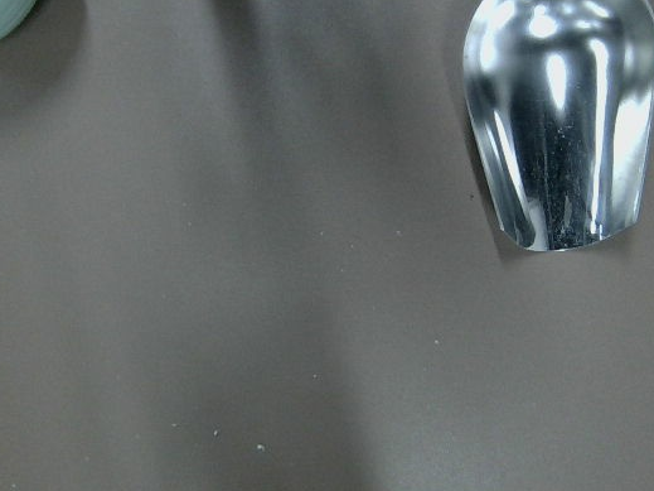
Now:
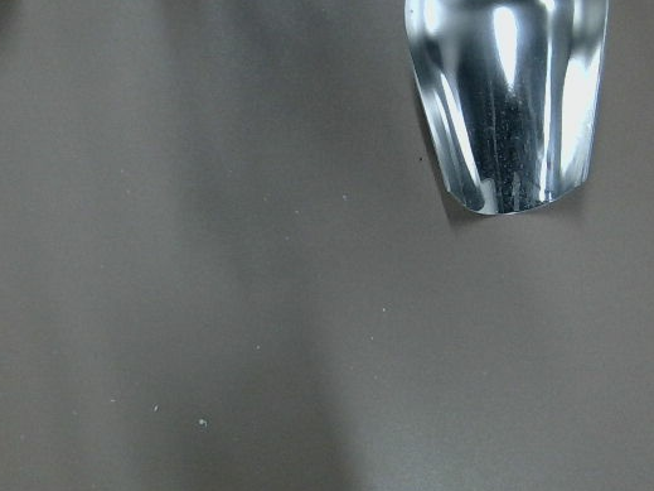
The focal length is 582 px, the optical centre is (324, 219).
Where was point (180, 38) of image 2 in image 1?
[240, 77]
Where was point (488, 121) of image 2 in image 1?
[538, 160]
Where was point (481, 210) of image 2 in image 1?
[532, 246]
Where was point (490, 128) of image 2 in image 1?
[540, 167]
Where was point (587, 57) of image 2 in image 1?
[638, 103]
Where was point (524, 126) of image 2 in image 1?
[574, 167]
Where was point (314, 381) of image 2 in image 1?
[366, 410]
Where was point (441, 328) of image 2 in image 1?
[491, 360]
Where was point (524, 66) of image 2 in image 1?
[574, 109]
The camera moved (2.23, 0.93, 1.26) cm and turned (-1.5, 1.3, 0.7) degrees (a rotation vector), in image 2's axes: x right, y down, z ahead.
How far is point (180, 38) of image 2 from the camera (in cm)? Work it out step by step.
Match in image 1: (240, 77)
Lens distortion: small
Without the rotation = (240, 77) rotated by (1.5, -1.3, -0.7) degrees = (224, 61)
Shift in x = 224 - 180 = 44 px
Pixels from centre = 224 - 324 = -100 px
Depth = (focal length * move right - pixels from centre * move ahead) / shift = (582 * 2.23 - (-100) * 1.26) / 44 = (1297.86 - (-126)) / 44 = 1423.86 / 44 = 32.4 cm
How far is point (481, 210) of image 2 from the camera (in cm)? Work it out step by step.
Match in image 1: (532, 246)
Lens distortion: small
Without the rotation = (532, 246) rotated by (1.5, -1.3, -0.7) degrees = (517, 228)
Shift in x = 517 - 481 = 36 px
Pixels from centre = 517 - 324 = 193 px
Depth = (focal length * move right - pixels from centre * move ahead) / shift = (582 * 2.23 - 193 * 1.26) / 36 = (1297.86 - 243.18) / 36 = 1054.68 / 36 = 29.3 cm
